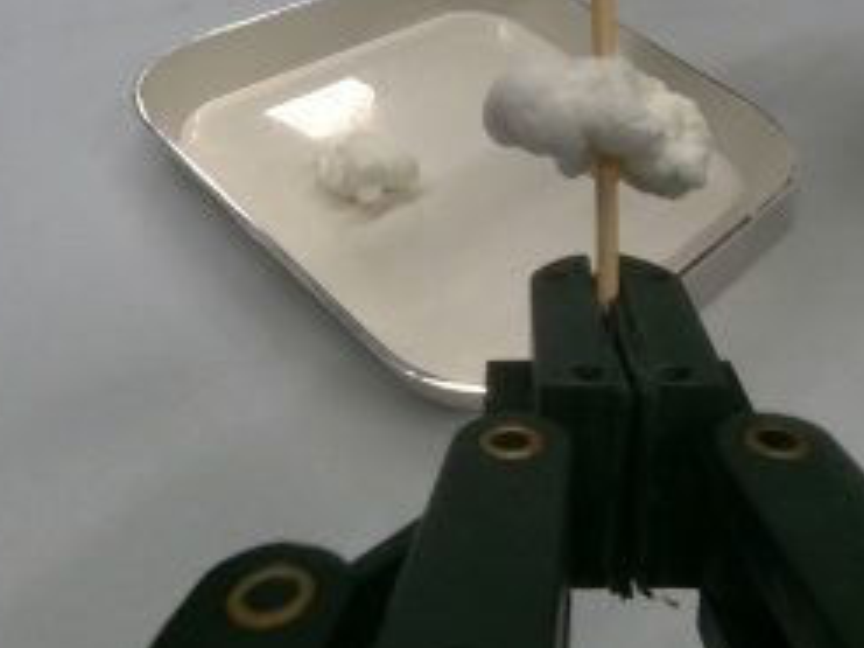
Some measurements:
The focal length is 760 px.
with the white cotton wad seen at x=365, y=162 as reference, is the tray seen at x=414, y=267 up or down in the image
A: down
B: up
Answer: A
If the fingers spread to 4cm, is the white cotton wad narrow enough for them?
A: Yes
B: No
Answer: A
